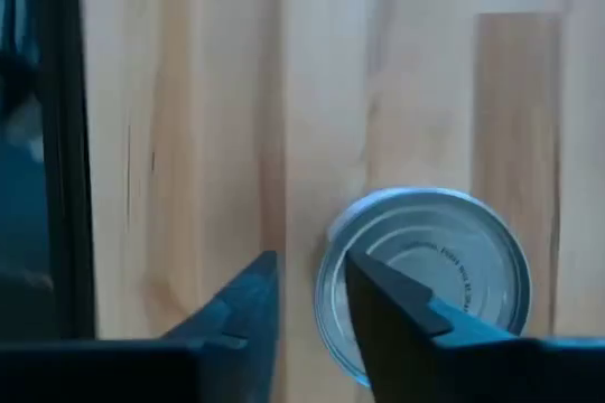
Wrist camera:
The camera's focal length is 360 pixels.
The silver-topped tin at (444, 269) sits 0.06 m from the gripper's fingertips.
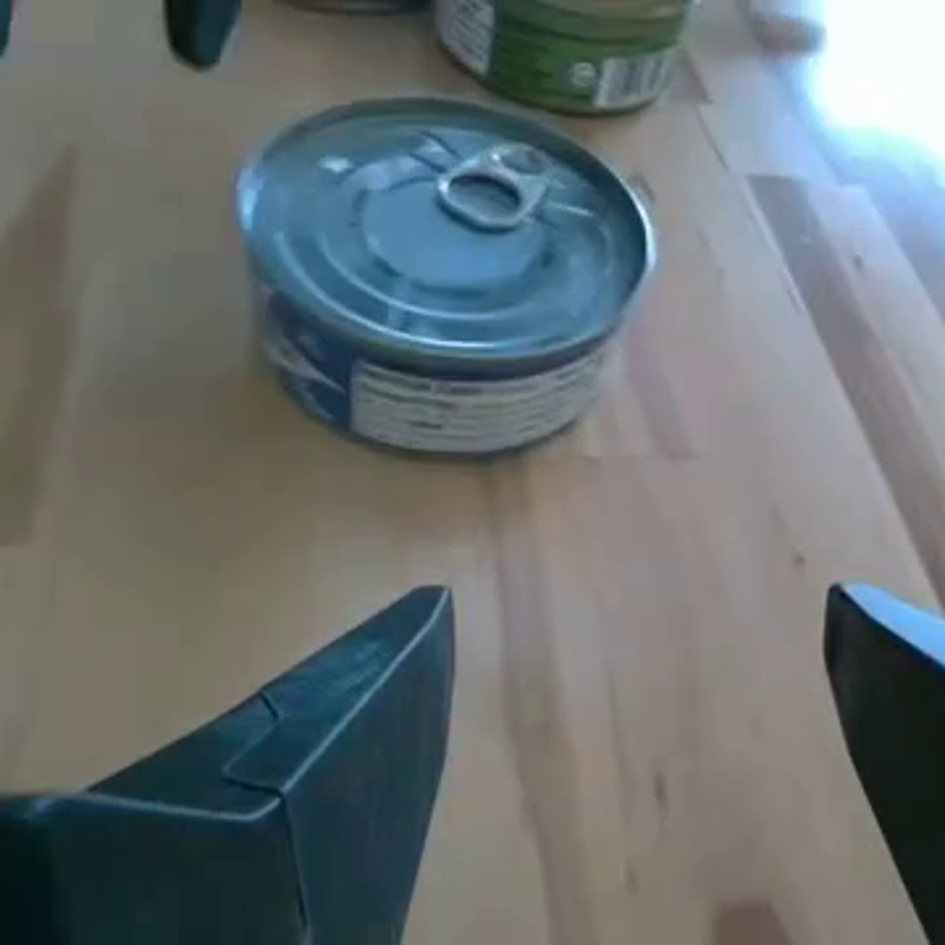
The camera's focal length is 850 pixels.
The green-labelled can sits 0.21 m from the gripper's fingertips.
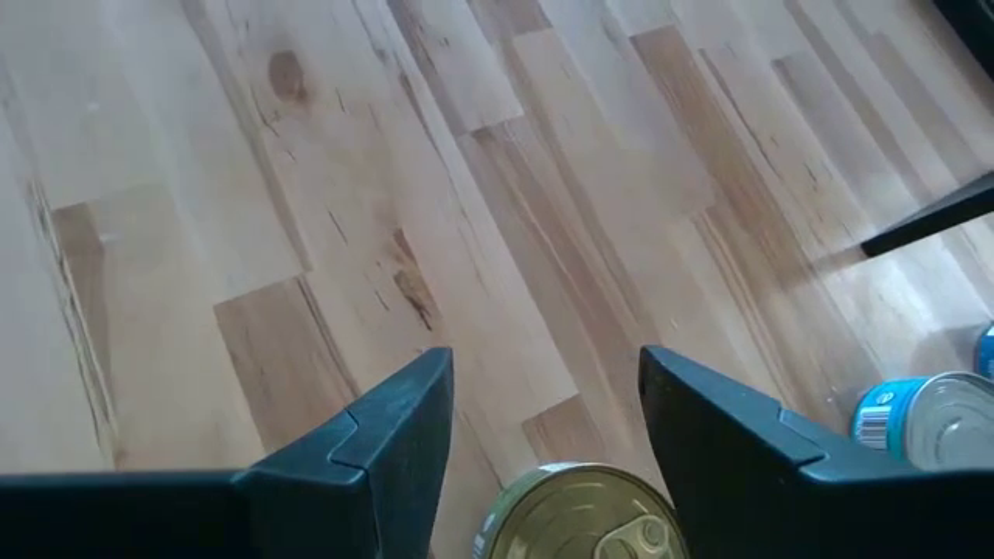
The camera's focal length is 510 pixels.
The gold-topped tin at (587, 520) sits 0.11 m from the gripper's fingertips.
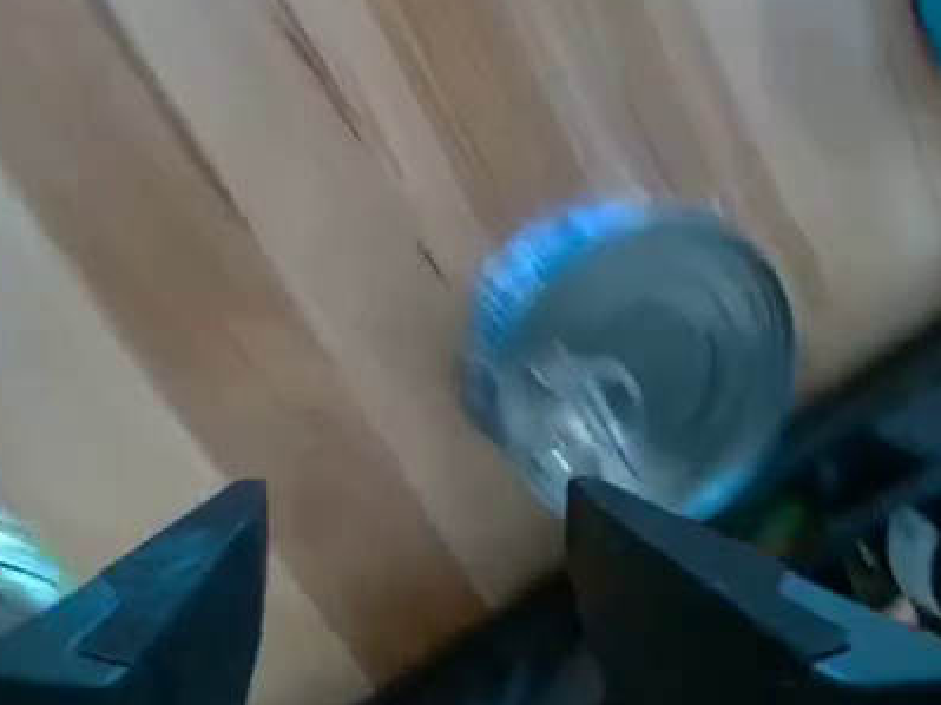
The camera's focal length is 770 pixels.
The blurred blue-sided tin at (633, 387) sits 0.11 m from the gripper's fingertips.
